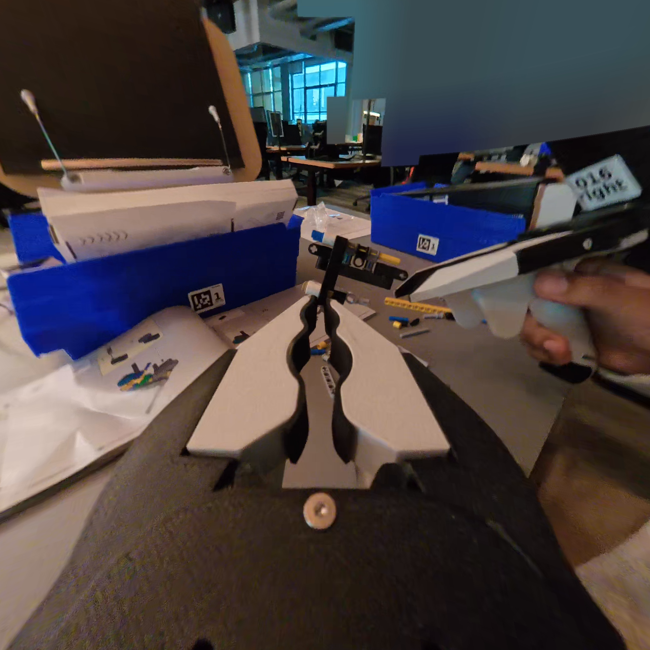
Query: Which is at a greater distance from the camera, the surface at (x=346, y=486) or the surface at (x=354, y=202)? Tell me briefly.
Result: The surface at (x=354, y=202) is farther.
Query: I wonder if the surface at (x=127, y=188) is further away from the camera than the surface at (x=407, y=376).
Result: yes
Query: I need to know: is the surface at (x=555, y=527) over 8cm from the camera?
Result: yes
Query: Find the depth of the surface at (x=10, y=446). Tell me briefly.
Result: 19.2cm.
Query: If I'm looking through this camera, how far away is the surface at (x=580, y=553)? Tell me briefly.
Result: Somewhere near 15.8cm.
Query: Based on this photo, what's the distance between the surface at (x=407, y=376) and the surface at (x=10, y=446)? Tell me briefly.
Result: Close to 27.8cm.
